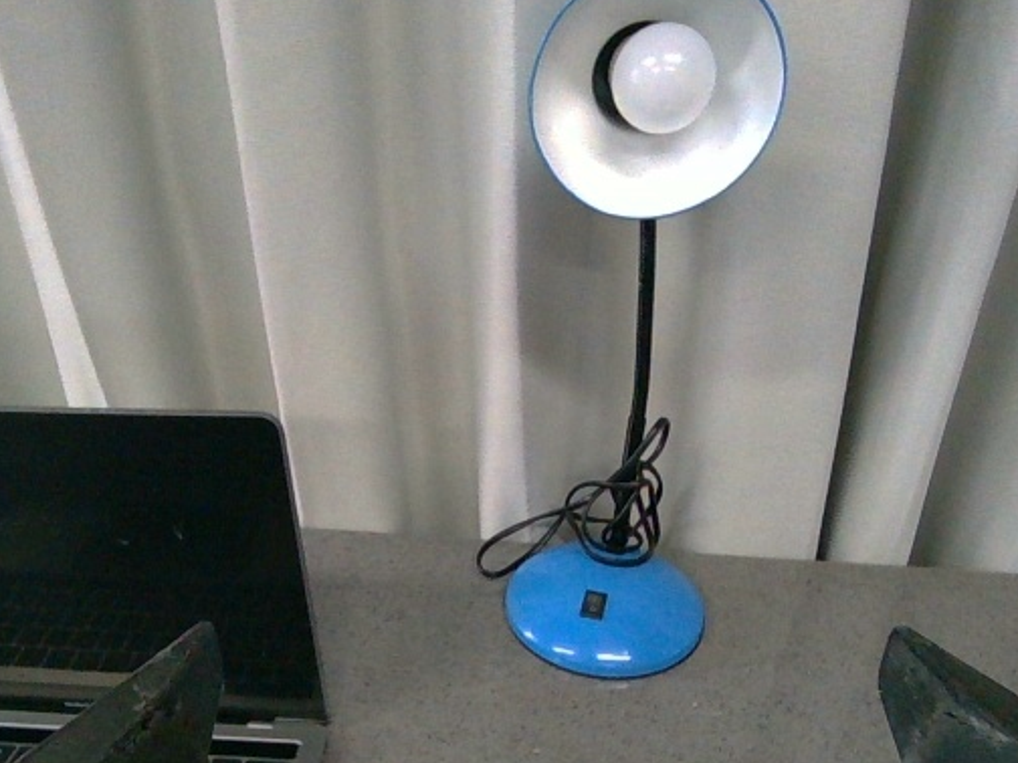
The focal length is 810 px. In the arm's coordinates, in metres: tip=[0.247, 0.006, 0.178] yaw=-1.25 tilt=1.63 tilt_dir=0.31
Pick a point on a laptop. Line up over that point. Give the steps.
Laptop: at (39, 612)
Where the gripper would land: below the image
Error right in the image ≈ -0.257 m
Error up in the image ≈ 0.287 m
Image right, in the arm's axes = (cos(yaw), sin(yaw)) = (cos(-1.25), sin(-1.25)) = (0.315, -0.949)
Image up, in the arm's axes = (-sin(yaw), cos(yaw)) = (0.949, 0.315)
Move = error right × image right + error up × image up = -0.257 × (0.315, -0.949) + 0.287 × (0.949, 0.315) = (0.191, 0.334) m
Goal = tip + move = (0.247, 0.006) + (0.191, 0.334) = (0.438, 0.340) m
Length of the move = √(0.191² + 0.334²) = 0.385 m
Lined up before moving (within 0.02 m)? 0.385 ≥ 0.02, so no
